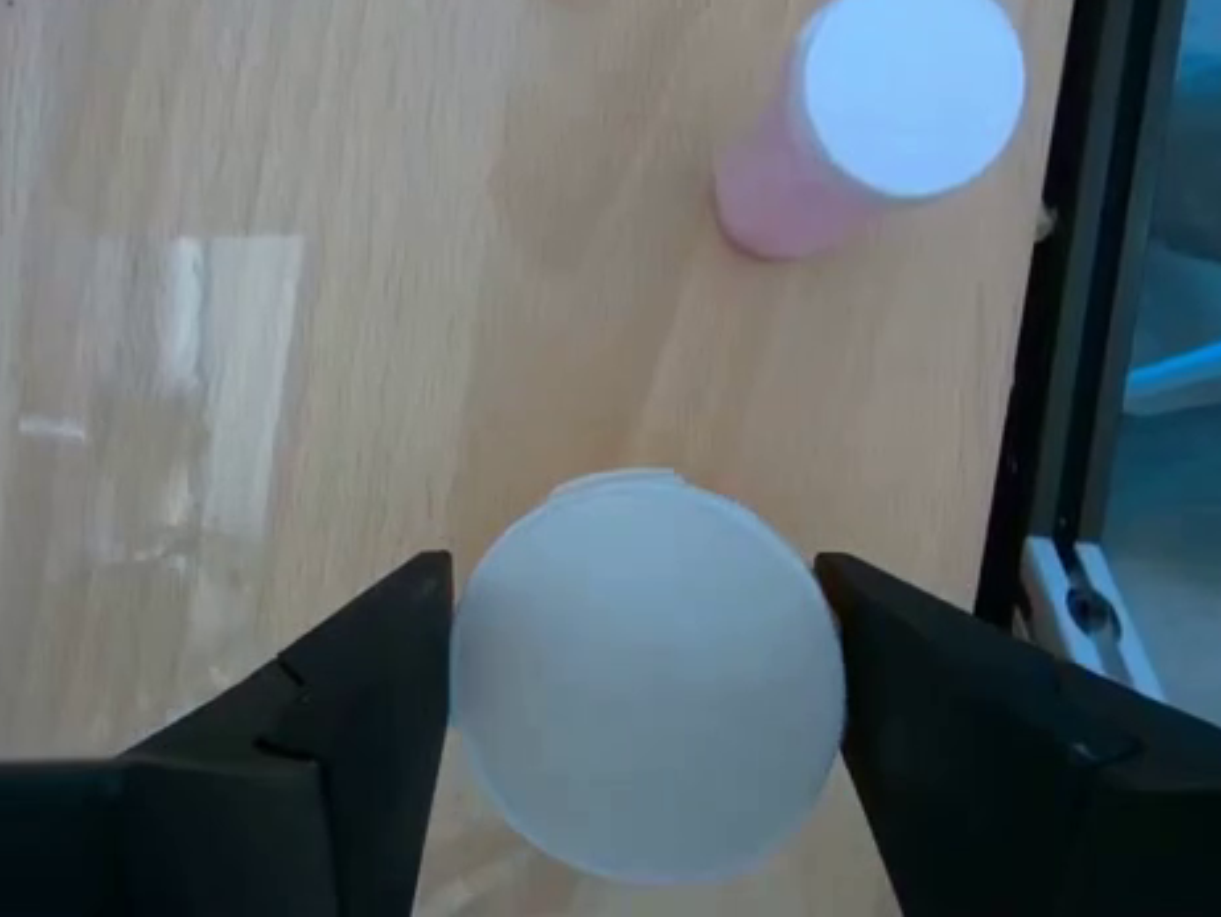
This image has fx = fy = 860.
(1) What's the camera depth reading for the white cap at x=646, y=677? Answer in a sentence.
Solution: The distance between the lens and the white cap at x=646, y=677 is 0.093 m.
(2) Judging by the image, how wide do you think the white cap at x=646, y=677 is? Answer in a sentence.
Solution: The estimated width of the white cap at x=646, y=677 is 0.044 m.
